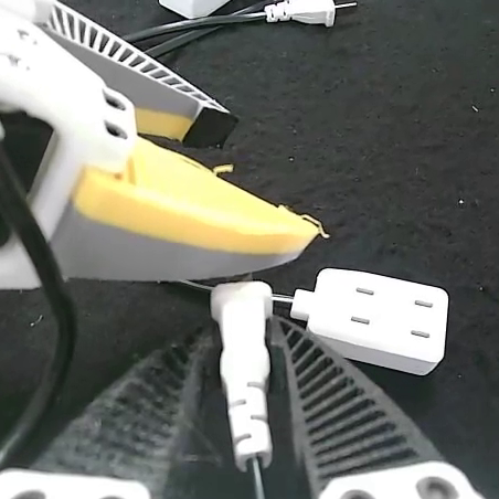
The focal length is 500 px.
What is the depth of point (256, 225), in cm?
10.5
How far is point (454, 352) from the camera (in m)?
0.196
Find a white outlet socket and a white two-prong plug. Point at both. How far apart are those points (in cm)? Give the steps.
White outlet socket: at (372, 317), depth ≈ 18.0 cm
White two-prong plug: at (244, 365), depth ≈ 11.0 cm
Difference in the image plane ≈ 4.1 cm
Depth difference = 18.0 - 11.0 = 7.0 cm
Straight-line distance = √(difference in the image plane² + depth difference²) = √(4.1² + 7.0²) = 8.1 cm
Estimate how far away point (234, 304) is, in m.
0.118
